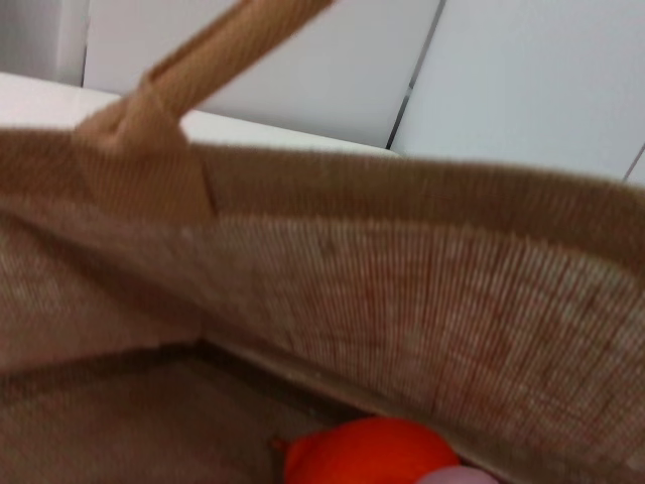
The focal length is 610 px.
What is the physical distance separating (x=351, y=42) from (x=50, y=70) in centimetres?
34.2

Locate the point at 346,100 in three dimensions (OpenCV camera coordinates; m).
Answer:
(0.022, -0.181, 0.773)

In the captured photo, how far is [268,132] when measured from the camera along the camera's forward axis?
729 millimetres

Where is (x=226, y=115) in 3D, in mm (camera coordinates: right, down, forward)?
(-126, -157, 751)

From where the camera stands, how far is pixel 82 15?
0.66m

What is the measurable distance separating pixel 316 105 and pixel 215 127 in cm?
14.3

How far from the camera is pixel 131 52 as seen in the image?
687 millimetres

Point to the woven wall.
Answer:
[403, 304]

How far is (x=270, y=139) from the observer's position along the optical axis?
2.339 feet

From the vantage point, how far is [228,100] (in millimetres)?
744

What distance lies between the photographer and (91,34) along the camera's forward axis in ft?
2.19

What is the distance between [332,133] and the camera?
79.4cm

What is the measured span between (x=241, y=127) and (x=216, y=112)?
54 mm

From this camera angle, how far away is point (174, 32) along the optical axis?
684 mm

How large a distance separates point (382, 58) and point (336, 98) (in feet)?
0.24
